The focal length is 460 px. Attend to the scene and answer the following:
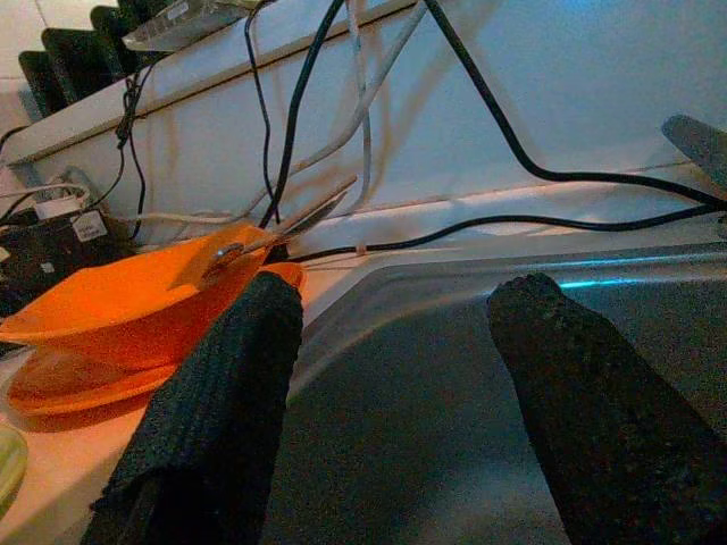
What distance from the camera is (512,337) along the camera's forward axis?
9.4cm

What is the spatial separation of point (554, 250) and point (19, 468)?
1.103 feet

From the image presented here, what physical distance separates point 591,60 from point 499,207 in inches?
4.76

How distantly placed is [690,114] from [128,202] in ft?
2.037

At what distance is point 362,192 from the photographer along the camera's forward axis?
433 millimetres

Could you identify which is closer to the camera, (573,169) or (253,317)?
(253,317)

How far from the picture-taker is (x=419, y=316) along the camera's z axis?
0.310m

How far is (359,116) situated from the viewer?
0.333m

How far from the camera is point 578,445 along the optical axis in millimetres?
67

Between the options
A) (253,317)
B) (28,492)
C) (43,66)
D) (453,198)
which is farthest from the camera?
(43,66)

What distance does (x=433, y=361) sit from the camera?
30.7 centimetres

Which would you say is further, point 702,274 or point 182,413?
point 702,274

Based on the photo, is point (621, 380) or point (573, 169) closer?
point (621, 380)

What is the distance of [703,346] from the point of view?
25.6 cm

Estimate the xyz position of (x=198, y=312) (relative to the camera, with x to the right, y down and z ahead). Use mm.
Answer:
(-101, 28, 281)

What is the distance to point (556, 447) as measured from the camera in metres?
0.074

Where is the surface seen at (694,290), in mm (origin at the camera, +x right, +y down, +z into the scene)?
(184, 13, 252)

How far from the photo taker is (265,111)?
1.473 ft

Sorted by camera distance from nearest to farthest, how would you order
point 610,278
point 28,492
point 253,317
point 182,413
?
point 182,413 → point 253,317 → point 28,492 → point 610,278

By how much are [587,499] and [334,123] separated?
1.325ft

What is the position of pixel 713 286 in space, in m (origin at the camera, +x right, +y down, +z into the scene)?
(0.191, 0.011, 0.247)

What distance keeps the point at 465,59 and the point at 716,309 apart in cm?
20.0

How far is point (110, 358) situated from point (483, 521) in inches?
10.71
